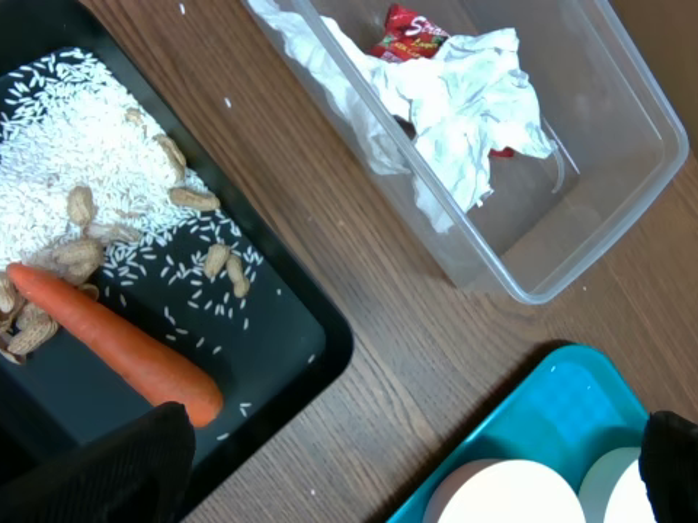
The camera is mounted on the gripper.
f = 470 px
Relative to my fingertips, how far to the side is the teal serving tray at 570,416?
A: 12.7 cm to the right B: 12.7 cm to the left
A
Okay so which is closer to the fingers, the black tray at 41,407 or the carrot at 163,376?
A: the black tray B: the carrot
B
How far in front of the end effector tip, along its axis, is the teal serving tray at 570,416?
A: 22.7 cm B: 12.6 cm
A
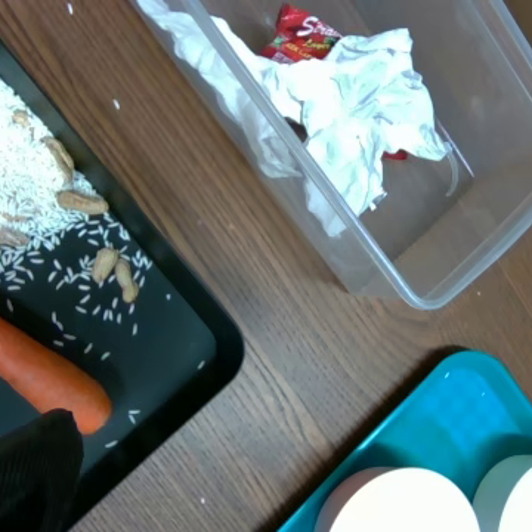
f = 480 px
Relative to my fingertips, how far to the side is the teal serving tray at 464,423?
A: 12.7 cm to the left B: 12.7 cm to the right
B
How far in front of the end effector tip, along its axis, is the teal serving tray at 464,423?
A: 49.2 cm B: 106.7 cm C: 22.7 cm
C
